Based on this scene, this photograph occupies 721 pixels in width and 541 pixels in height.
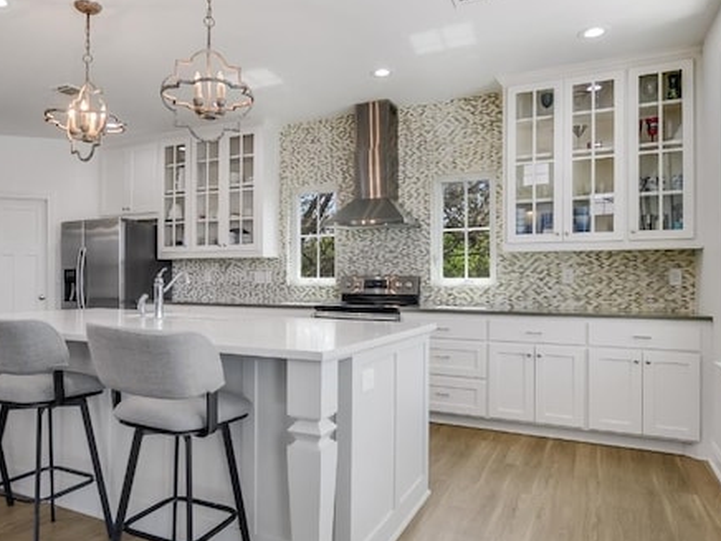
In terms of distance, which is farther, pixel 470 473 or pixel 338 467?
pixel 470 473

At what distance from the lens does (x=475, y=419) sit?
173 inches

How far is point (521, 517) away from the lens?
2.73 metres

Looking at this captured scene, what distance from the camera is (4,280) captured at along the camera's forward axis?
5.42m

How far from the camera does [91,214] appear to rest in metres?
5.99

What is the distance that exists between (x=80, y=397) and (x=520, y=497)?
2.22 metres

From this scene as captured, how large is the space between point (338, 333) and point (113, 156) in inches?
190

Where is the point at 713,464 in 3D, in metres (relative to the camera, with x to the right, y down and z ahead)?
(2.07, 1.15, 3.59)

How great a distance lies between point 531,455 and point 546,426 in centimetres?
49

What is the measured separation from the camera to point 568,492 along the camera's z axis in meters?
3.09

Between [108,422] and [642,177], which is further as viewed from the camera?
[642,177]

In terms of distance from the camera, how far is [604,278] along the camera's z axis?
4.51 m

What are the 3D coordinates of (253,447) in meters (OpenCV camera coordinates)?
(-0.42, 0.68, 2.11)

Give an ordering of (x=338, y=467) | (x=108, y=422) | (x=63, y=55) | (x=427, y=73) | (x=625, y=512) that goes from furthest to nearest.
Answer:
(x=427, y=73)
(x=63, y=55)
(x=625, y=512)
(x=108, y=422)
(x=338, y=467)

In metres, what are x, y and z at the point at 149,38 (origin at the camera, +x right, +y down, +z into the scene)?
(-1.34, -1.47, 3.39)

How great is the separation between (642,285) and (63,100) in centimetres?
483

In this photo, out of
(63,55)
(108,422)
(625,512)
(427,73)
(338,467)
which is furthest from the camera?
(427,73)

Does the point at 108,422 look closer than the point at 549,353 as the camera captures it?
Yes

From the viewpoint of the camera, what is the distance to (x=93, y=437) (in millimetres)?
2165

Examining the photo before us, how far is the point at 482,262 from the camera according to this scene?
4.89 m

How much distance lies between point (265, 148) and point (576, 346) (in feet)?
10.4

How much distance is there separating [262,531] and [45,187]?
16.5 ft

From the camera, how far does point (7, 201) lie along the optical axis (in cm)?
547
